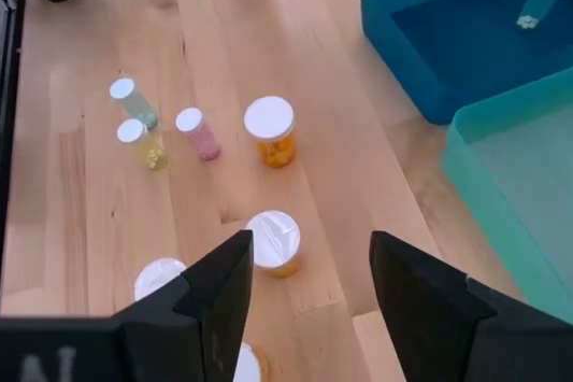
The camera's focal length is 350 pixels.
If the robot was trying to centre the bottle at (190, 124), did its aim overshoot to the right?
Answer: yes
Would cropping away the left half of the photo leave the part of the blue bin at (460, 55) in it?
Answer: yes
